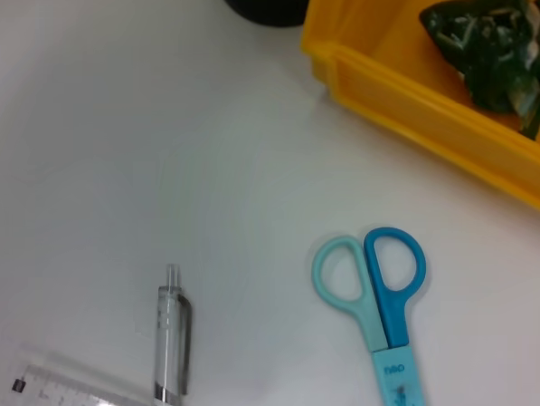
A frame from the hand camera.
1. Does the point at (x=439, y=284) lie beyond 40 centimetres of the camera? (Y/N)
N
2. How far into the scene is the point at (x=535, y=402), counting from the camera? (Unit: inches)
From where the picture was taken, the point at (x=535, y=402) is about 9.3 inches away.
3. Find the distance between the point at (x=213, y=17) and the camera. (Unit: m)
From the viewpoint of this photo, the point at (x=213, y=17) is 0.307 metres away.
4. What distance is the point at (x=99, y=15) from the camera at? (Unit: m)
The point at (x=99, y=15) is at a depth of 0.315 metres.
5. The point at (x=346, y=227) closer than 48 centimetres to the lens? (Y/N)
Y
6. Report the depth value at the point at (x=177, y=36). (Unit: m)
Relative to the camera, the point at (x=177, y=36) sits at a depth of 0.305 metres.
